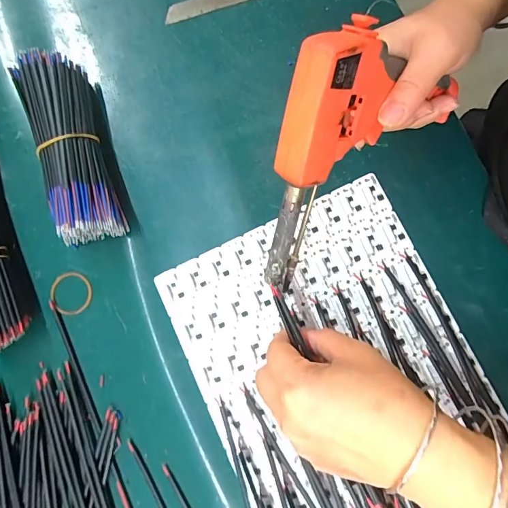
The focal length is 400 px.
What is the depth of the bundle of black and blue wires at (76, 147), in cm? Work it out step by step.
Edges: (38, 49), (95, 241)
Real size ≈ 15.8 cm
Size in pixels = sqrt((95 - 38)^2 + (241 - 49)^2) = 200 px
Distance = focal length * real size / size in pixels = 400 * 15.8 / 200 = 31.6 cm
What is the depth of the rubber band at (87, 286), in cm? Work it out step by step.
Edges: (72, 271), (72, 316)
Real size ≈ 3.7 cm
Size in pixels = 316 - 271 = 45 px
Distance = focal length * real size / size in pixels = 400 * 3.7 / 45 = 32.9 cm
